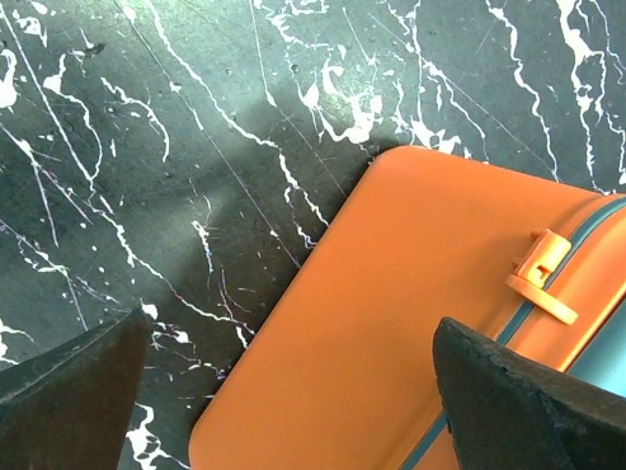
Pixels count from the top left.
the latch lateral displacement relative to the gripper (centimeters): 7.4 to the right
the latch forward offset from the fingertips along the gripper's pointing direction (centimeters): 1.1
